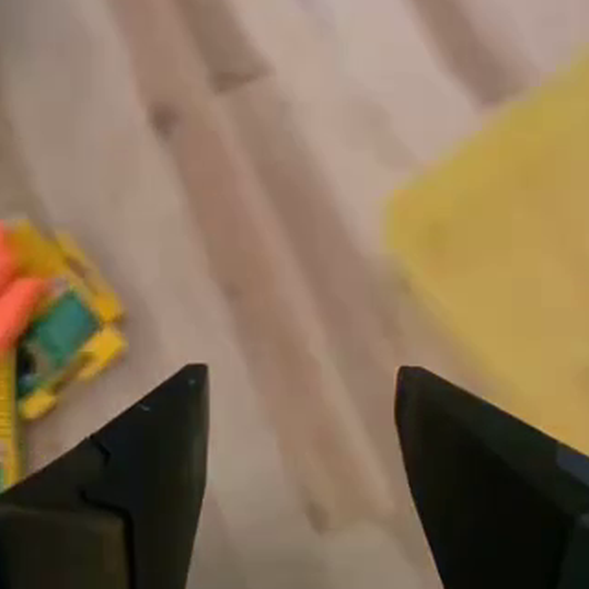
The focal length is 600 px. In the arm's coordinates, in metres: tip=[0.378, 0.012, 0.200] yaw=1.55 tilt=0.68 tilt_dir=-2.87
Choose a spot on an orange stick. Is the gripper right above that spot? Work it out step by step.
Orange stick: at (2, 324)
Where the gripper would land: (362, 437)
Offset right in the image ≈ -0.185 m
Offset up in the image ≈ 0.058 m
Image right, in the arm's axes = (cos(yaw), sin(yaw)) = (cos(1.55), sin(1.55)) = (0.021, 1.000)
Image up, in the arm's axes = (-sin(yaw), cos(yaw)) = (-1.000, 0.021)
Move = offset right × image right + offset up × image up = -0.185 × (0.021, 1.000) + 0.058 × (-1.000, 0.021) = (-0.062, -0.184) m
New position = tip + move = (0.378, 0.012) + (-0.062, -0.184) = (0.316, -0.172) m
Length of the move = √((-0.062)² + (-0.184)²) = 0.194 m
Lined up (within 0.02 m)? 0.194 ≥ 0.02, so no
